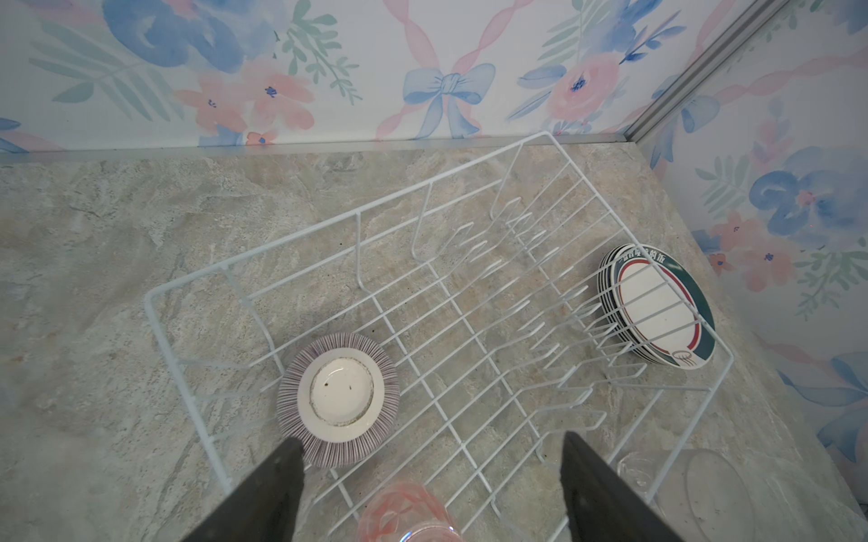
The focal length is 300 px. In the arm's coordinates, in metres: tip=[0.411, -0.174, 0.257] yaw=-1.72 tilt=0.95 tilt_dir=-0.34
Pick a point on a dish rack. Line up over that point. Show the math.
Dish rack: pixel (456, 269)
Spot straight below the gripper: (366, 445)
Error right in the image ≈ 0.110 m
Error up in the image ≈ 0.197 m
Image right, in the arm's axes = (cos(yaw), sin(yaw)) = (cos(-1.72), sin(-1.72)) = (-0.149, -0.989)
Image up, in the arm's axes = (-sin(yaw), cos(yaw)) = (0.989, -0.149)
Move = error right × image right + error up × image up = 0.110 × (-0.149, -0.989) + 0.197 × (0.989, -0.149) = (0.178, -0.138) m
Goal = tip + move = (0.411, -0.174) + (0.178, -0.138) = (0.589, -0.312) m
Length of the move = √(0.178² + (-0.138)²) = 0.225 m
Lined up before moving (within 0.02 m)? 0.225 ≥ 0.02, so no
